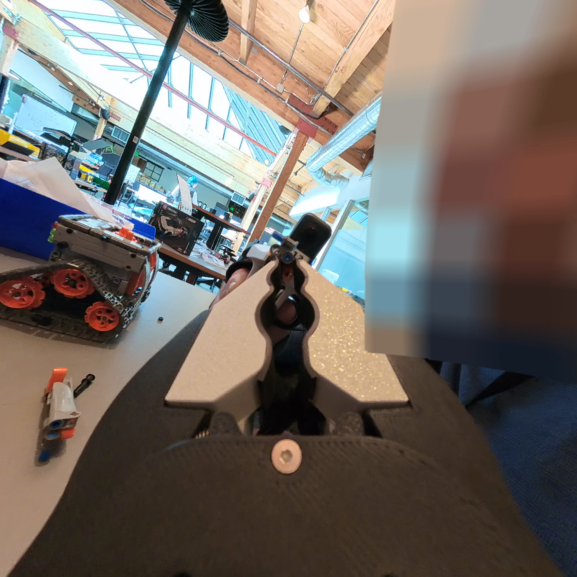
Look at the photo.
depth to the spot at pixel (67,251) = 28 centimetres
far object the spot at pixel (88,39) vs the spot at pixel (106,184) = The spot at pixel (88,39)
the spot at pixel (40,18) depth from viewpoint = 437 centimetres
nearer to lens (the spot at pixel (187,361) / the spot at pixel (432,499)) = The spot at pixel (432,499)
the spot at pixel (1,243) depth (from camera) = 38 centimetres
